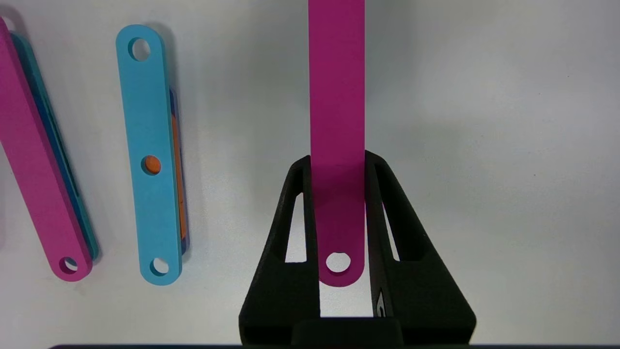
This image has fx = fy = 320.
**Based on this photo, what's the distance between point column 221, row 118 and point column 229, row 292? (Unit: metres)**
That's roughly 0.09 metres.

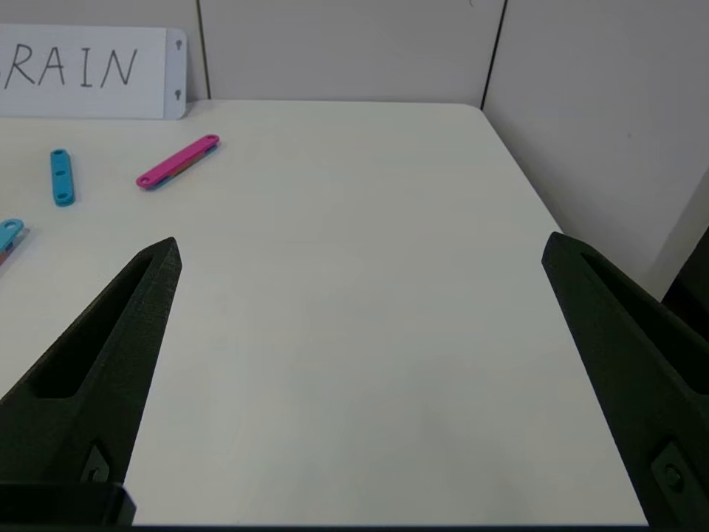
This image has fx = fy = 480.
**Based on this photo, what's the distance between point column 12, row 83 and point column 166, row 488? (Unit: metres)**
That's roughly 0.62 metres.

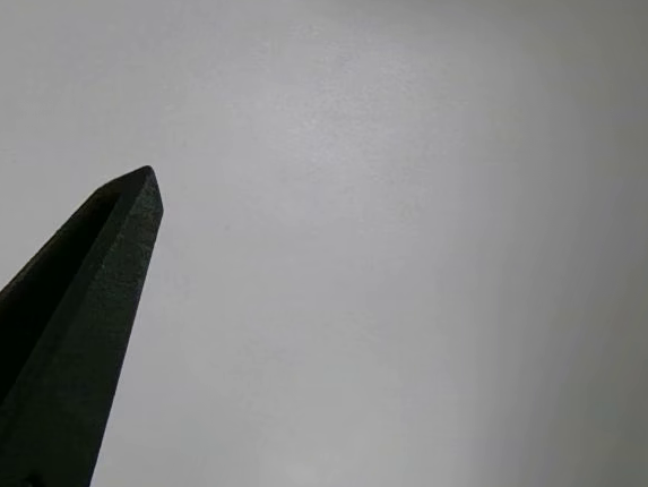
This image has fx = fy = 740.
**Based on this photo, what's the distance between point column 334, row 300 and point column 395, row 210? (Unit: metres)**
That's roughly 0.04 metres.

